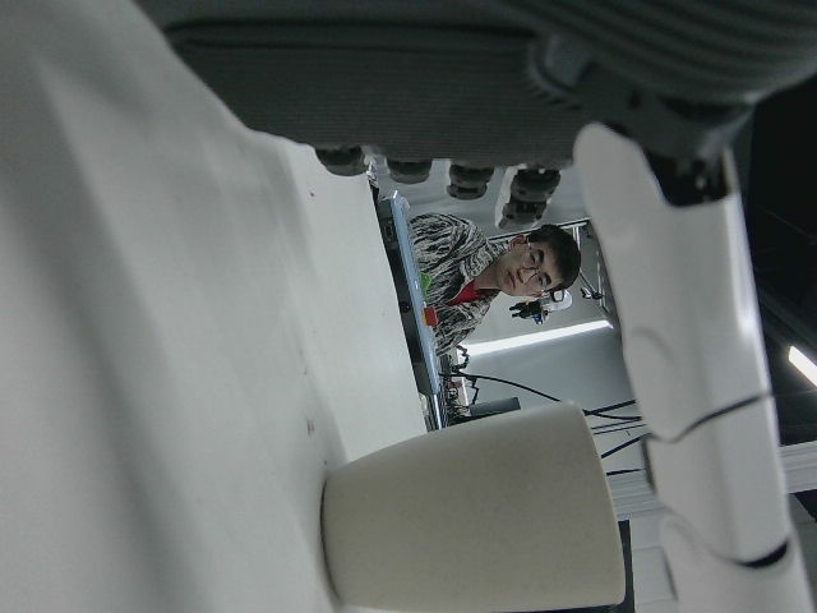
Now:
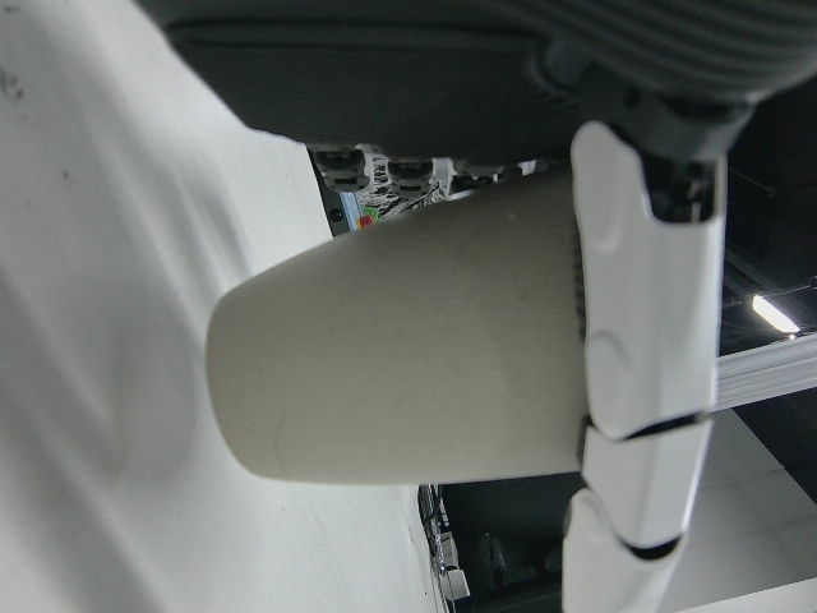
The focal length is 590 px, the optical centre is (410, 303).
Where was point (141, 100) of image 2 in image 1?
[335, 358]
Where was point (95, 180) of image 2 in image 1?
[330, 449]
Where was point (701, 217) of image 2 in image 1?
on the gripper
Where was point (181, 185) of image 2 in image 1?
[351, 403]
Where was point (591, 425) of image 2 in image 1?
on the gripper
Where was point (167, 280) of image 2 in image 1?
hidden
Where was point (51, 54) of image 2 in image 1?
[314, 378]
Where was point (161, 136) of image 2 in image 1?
[342, 374]
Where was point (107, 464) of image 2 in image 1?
out of view
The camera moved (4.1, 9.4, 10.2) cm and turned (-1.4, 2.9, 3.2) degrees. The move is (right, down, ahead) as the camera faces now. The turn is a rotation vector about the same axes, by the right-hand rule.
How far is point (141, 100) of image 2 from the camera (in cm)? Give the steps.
Match in image 1: (335, 358)
Lens distortion: small
Without the rotation = (335, 358) rotated by (1.4, -2.9, -3.2) degrees = (307, 349)
Shift in y = 349 - 100 = 249 px
Pixels from centre = 349 - 303 = 46 px
Depth = (focal length · move down - pixels from centre · move ahead) / shift = (590 · 9.4 - 46 · 10.2) / 249 = (5546 - 469.2) / 249 = 5076.8 / 249 = 20.4 cm
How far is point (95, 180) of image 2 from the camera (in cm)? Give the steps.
Match in image 1: (330, 449)
Lens distortion: small
Without the rotation = (330, 449) rotated by (1.4, -2.9, -3.2) degrees = (308, 440)
Shift in y = 440 - 180 = 260 px
Pixels from centre = 440 - 303 = 137 px
Depth = (focal length · move down - pixels from centre · move ahead) / shift = (590 · 9.4 - 137 · 10.2) / 260 = (5546 - 1397.4) / 260 = 4148.6 / 260 = 16.0 cm
